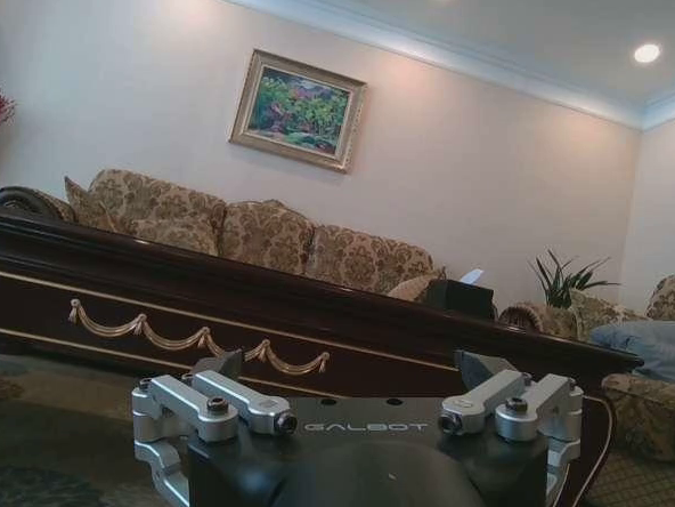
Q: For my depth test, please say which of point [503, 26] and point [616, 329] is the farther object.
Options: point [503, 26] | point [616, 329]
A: point [503, 26]
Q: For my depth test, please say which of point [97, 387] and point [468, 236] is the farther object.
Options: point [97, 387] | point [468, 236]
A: point [468, 236]
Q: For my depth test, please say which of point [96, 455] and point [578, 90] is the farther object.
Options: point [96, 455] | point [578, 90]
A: point [578, 90]
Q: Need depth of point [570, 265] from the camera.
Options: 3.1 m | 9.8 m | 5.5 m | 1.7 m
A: 3.1 m
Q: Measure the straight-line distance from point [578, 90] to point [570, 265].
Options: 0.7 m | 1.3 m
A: 1.3 m
